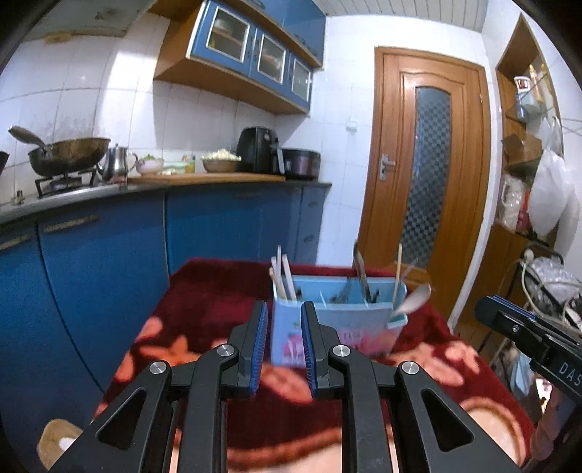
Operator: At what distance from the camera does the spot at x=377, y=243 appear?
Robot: 1508 mm
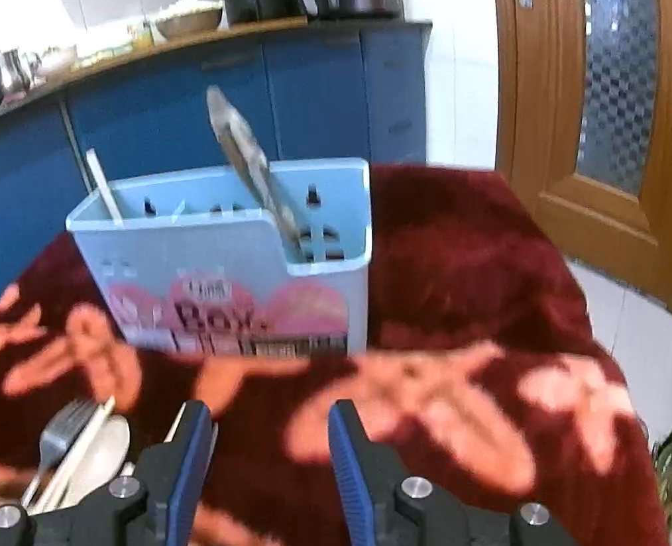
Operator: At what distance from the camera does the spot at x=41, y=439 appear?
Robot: 189 mm
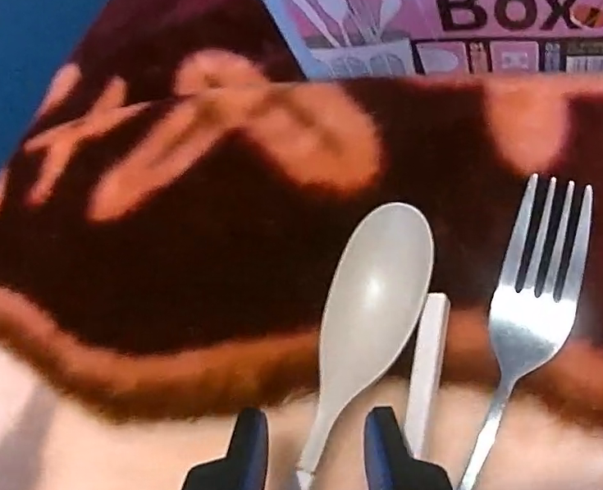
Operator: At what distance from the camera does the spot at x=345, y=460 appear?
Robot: 126 mm
